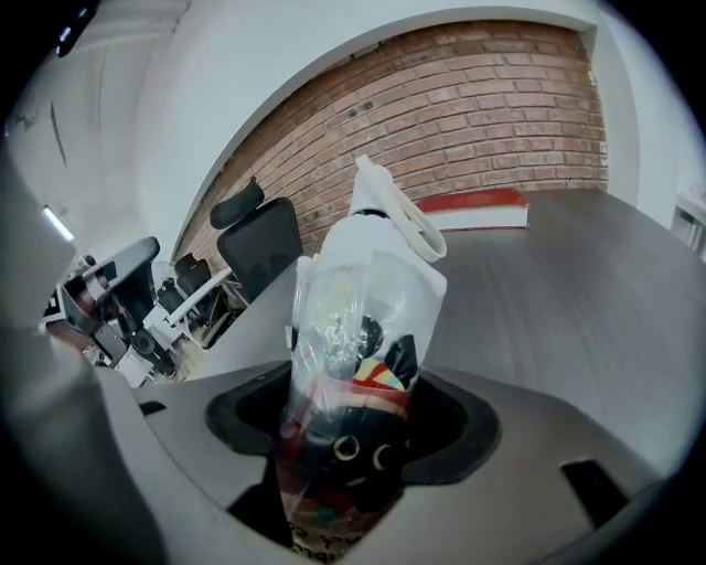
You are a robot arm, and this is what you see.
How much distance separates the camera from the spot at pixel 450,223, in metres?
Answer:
0.35 metres
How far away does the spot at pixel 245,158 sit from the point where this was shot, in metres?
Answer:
0.79 metres
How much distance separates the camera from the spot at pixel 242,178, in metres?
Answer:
0.89 metres
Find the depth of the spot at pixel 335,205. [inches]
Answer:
32 inches
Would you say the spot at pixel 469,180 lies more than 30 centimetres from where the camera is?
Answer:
yes
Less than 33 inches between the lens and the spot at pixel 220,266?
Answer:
no
